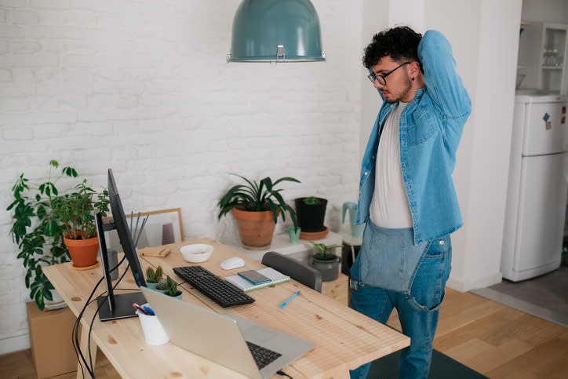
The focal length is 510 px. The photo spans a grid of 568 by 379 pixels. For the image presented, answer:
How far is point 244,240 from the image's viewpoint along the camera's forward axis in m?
3.36

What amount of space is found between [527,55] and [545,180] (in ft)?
5.24

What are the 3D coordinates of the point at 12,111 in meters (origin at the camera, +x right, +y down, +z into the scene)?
(-1.43, -0.41, 2.69)

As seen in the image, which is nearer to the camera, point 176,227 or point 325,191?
point 176,227

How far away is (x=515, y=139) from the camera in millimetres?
3898

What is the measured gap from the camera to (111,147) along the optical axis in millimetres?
2979

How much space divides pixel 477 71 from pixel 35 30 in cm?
276

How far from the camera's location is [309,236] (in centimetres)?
356

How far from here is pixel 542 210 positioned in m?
4.02

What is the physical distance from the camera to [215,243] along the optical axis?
103 inches

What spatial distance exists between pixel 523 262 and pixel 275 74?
241cm

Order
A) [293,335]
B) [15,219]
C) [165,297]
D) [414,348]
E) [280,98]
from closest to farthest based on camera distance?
[165,297]
[293,335]
[414,348]
[15,219]
[280,98]

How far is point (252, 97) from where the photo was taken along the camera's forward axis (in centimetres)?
342

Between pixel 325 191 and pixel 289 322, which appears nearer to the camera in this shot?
pixel 289 322

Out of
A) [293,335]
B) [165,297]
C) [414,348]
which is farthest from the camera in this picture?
[414,348]

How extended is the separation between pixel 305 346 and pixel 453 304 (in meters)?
2.37

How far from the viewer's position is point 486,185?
3744mm

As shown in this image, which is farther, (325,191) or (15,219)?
(325,191)

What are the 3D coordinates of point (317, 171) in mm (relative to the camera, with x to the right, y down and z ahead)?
(248, -134, 3820)

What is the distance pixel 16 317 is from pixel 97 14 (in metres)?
1.76

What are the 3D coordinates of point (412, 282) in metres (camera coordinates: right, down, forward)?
(0.49, 0.35, 1.95)

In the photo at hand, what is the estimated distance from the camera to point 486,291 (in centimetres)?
381

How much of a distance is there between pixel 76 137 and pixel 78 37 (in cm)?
55
